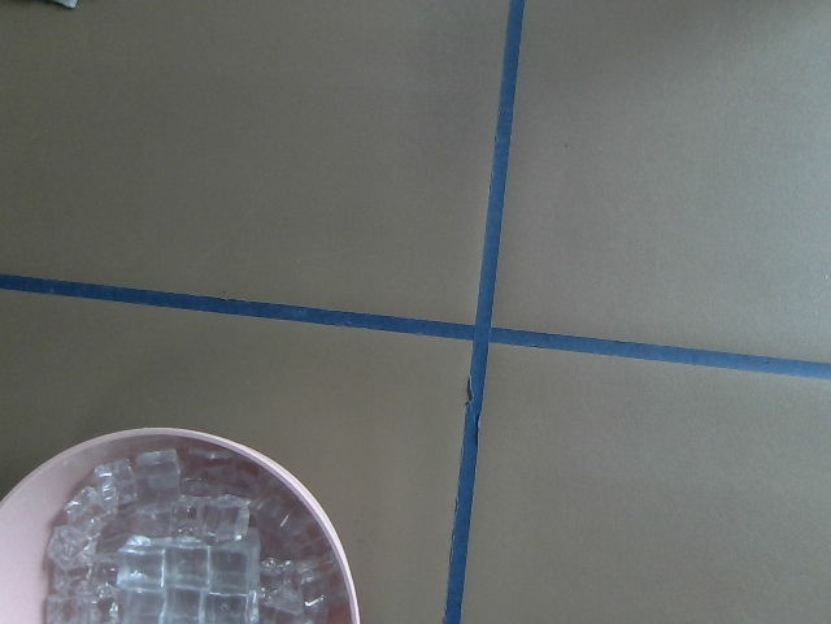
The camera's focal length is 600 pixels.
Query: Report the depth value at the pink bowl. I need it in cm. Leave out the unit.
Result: 31.4
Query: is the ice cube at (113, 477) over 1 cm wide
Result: Yes.
